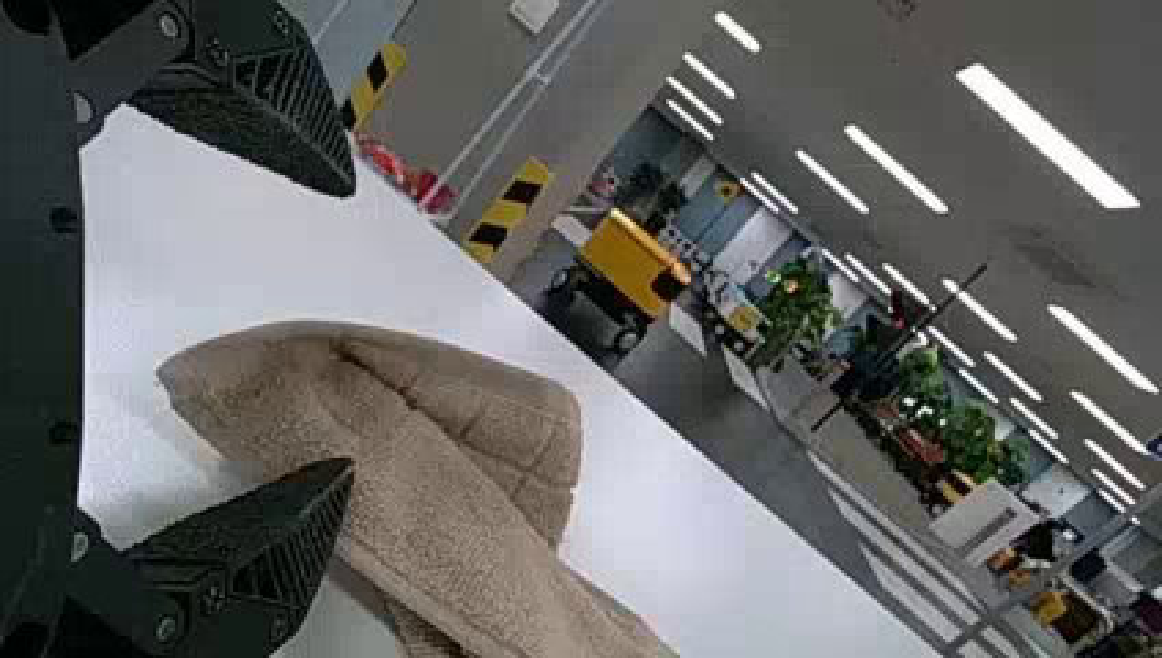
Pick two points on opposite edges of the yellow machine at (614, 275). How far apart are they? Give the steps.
Real size ≈ 70.7 cm
Edge pixels: (582, 246), (659, 316)
Apparent size = √((659 − 582)² + (316 − 246)²) = 104 px
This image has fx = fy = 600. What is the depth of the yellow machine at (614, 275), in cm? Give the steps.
Depth = focal length × real size ÷ apparent size = 600 × 70.7 ÷ 104 = 407.9 cm
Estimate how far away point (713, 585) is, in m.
0.399
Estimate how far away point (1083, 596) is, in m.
6.876
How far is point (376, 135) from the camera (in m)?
2.028
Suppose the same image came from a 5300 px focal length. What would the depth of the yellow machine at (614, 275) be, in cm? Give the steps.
Depth = focal length × real size ÷ apparent size = 5300 × 70.7 ÷ 104 = 3603.0 cm
